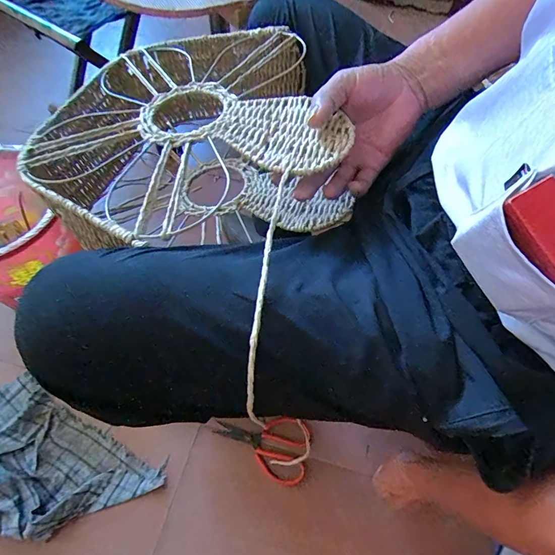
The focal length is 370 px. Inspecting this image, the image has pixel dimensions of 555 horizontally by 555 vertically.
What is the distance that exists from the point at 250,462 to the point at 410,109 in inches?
23.83

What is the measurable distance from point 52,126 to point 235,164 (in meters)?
0.217

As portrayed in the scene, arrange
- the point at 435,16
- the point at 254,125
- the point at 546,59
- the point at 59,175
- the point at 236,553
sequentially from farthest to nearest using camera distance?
1. the point at 435,16
2. the point at 236,553
3. the point at 59,175
4. the point at 254,125
5. the point at 546,59

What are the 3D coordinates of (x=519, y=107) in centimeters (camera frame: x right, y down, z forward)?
(15.3, -10.7, 23.1)

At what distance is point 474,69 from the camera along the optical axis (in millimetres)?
379

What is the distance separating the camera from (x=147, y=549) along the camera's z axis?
58.0 centimetres

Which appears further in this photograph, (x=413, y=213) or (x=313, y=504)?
(x=313, y=504)

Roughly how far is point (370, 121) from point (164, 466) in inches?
24.13

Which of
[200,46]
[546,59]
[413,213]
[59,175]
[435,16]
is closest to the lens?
[546,59]

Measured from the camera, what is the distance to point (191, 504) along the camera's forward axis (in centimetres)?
61.4

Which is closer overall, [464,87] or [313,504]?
[464,87]

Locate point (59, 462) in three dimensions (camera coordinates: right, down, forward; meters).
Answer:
(-0.369, 0.312, 0.617)

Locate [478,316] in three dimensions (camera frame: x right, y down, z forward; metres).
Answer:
(0.158, 0.030, 0.288)

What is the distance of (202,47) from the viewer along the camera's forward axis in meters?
0.496

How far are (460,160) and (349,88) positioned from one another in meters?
0.146

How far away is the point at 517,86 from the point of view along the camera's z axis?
239mm

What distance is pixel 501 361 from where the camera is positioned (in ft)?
0.904

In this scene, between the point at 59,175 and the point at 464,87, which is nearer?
the point at 464,87

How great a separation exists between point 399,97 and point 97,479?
70.8 cm

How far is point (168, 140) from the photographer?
36.8 cm

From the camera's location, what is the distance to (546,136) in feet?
0.620

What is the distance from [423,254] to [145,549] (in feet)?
2.037

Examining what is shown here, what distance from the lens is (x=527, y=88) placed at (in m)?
0.227
